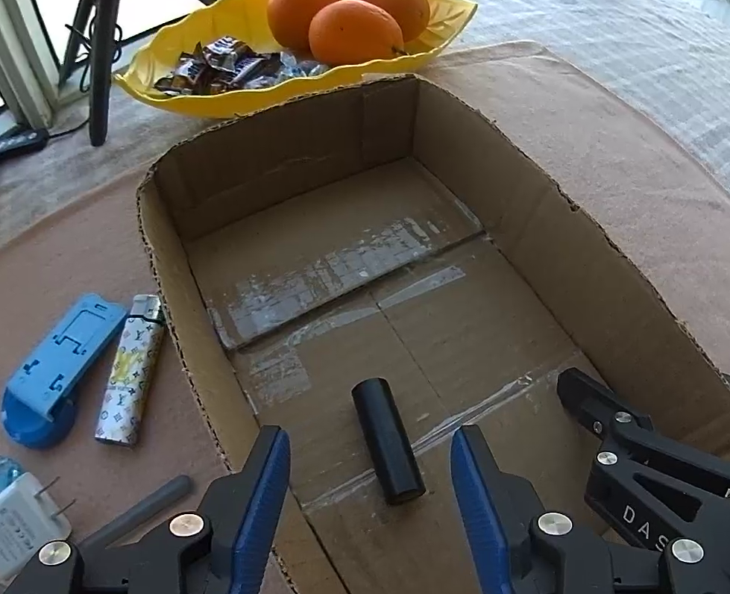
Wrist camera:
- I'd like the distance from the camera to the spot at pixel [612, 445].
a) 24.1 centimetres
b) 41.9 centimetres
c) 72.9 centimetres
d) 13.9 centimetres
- d) 13.9 centimetres
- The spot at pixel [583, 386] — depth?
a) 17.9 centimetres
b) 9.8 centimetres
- a) 17.9 centimetres
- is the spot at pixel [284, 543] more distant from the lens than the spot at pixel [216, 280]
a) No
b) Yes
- a) No
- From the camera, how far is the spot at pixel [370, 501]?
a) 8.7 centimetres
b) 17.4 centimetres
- b) 17.4 centimetres
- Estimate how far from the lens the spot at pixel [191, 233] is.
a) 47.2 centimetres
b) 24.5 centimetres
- b) 24.5 centimetres
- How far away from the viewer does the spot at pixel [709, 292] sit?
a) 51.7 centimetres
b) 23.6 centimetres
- b) 23.6 centimetres
